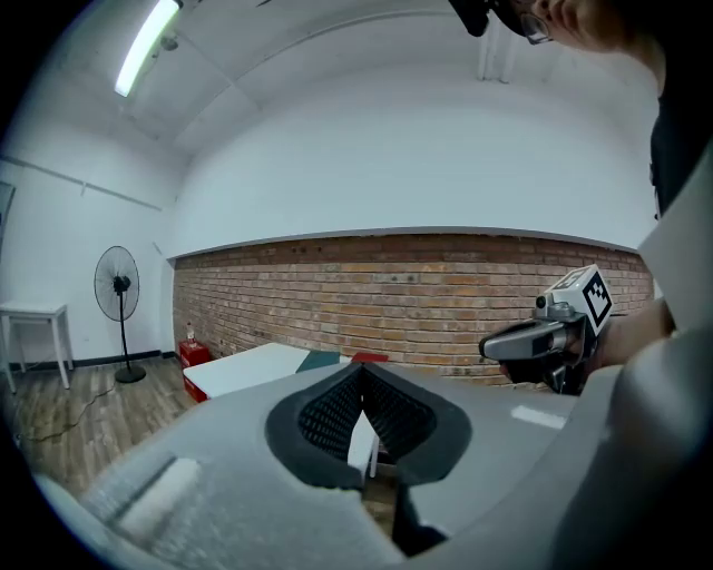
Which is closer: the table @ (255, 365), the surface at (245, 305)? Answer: That's the table @ (255, 365).
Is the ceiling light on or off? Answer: On
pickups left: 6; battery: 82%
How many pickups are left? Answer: 6 pickups
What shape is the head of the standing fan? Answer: The head of the fan is round.
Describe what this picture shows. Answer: A wide-angle view past a gripper's dark fingers shows a white room with a brick lower wall, a standing fan, white tables, and a person at the right holding a device with a black-and-white marker on it.
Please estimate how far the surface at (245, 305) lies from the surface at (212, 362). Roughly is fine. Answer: About 594 mm, straight-line.
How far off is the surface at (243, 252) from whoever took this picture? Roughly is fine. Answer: Maybe 1197 mm.
